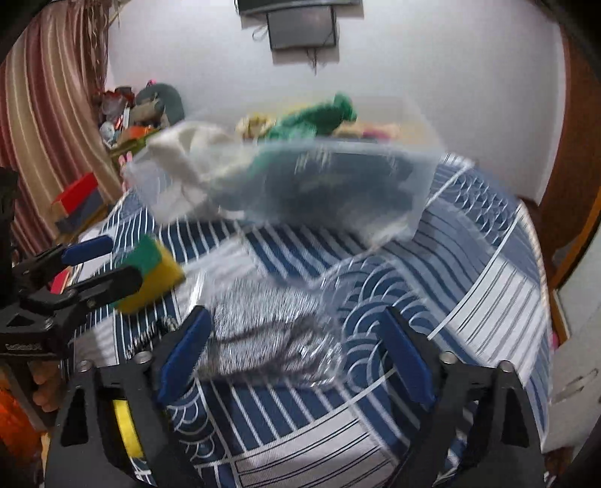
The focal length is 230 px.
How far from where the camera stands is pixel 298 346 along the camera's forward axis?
12.3 centimetres

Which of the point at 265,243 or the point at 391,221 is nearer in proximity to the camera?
the point at 391,221

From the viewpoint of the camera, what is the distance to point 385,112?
212 mm

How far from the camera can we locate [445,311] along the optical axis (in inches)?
4.60

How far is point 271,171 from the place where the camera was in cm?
13.8

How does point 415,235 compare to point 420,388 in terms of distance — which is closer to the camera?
point 420,388

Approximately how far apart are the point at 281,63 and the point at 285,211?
4.863ft

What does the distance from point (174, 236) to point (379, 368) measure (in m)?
0.202

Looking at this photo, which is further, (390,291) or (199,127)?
(199,127)

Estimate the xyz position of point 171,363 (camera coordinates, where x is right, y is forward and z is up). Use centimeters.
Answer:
(-4.4, 6.8, -4.0)

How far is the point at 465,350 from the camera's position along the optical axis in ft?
0.323

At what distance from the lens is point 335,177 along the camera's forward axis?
129mm

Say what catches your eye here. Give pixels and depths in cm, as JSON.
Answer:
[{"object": "crinkly silver packet", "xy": [263, 330], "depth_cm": 13.0}]

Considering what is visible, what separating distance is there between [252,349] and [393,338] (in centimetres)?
7.6

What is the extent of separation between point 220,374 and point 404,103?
275 millimetres

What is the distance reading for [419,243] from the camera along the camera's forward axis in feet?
0.476

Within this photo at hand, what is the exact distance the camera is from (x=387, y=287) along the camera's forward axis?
0.134 metres

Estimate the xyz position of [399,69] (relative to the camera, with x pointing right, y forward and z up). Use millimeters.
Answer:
(641, 979, 1094)
